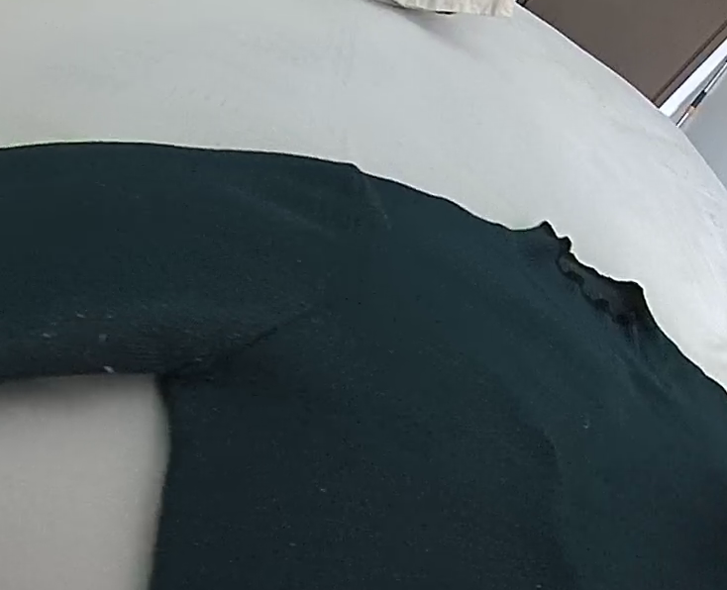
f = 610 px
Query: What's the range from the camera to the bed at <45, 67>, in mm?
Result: 310 millimetres
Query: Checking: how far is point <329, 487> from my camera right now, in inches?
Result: 7.6 inches
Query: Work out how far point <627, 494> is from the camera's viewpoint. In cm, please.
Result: 28.6 centimetres
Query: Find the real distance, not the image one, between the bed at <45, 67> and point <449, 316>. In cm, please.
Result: 26.9 centimetres
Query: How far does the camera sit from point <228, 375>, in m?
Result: 0.203 metres
